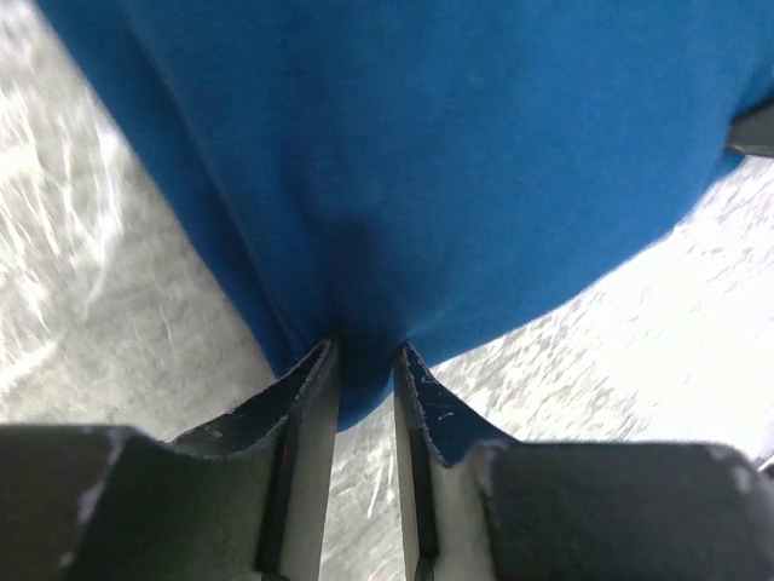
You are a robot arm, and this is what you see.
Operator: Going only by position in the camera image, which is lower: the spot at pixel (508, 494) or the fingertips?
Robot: the spot at pixel (508, 494)
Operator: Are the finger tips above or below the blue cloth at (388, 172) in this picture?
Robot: below
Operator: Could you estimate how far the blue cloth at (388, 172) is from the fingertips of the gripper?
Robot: 5.5 cm
